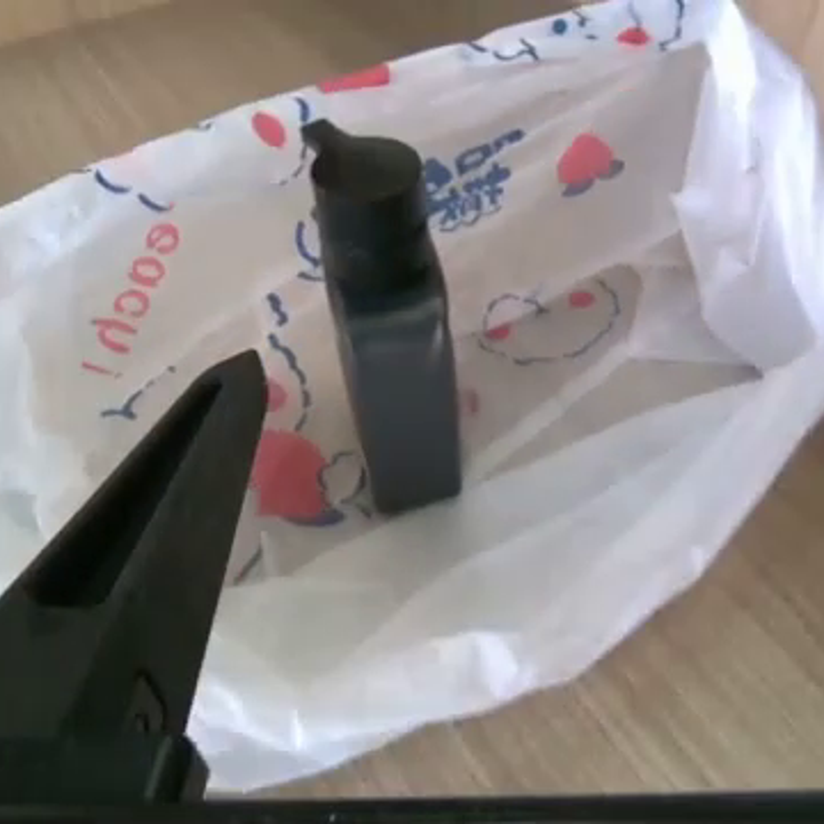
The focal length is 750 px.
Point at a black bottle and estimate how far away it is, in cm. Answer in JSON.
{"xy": [378, 255], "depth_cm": 22.0}
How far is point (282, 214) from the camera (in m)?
0.269
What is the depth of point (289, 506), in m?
0.292
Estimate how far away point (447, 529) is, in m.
0.273
